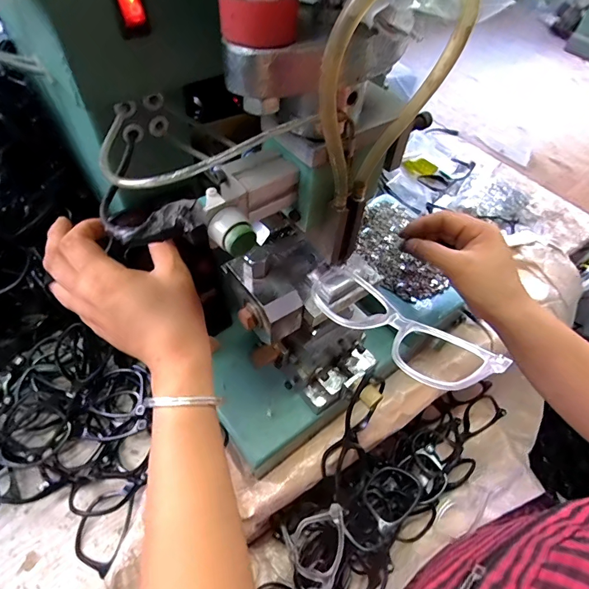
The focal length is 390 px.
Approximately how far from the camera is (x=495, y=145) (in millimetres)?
980

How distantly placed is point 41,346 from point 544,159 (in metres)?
1.124

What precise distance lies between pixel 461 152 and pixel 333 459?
2.559ft

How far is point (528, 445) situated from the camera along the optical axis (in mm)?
656

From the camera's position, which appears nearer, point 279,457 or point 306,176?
point 306,176

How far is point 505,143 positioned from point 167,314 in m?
1.007

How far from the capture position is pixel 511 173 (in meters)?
0.799

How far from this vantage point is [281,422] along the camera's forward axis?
1.248ft

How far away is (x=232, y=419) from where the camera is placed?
380mm

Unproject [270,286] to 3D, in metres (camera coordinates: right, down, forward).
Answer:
(-0.018, -0.006, 0.291)

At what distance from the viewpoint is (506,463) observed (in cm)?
47.9

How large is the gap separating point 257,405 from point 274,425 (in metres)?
0.025

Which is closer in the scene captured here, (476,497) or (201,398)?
(201,398)

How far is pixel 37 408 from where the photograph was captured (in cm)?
39.9

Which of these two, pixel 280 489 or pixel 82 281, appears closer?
pixel 82 281

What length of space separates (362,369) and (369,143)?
0.230 metres

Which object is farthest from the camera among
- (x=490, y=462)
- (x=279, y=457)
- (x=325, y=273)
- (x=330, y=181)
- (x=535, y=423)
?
(x=535, y=423)

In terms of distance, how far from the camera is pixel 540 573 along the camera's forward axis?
218 mm

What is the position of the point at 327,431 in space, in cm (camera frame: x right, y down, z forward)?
(3.5, 14.6, 41.2)

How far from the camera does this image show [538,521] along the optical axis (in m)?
0.265

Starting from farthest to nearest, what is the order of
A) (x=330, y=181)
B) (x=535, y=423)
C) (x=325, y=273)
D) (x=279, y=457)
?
1. (x=535, y=423)
2. (x=279, y=457)
3. (x=325, y=273)
4. (x=330, y=181)

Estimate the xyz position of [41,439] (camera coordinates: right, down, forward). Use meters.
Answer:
(-0.265, 0.152, 0.407)

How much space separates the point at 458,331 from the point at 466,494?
191 millimetres
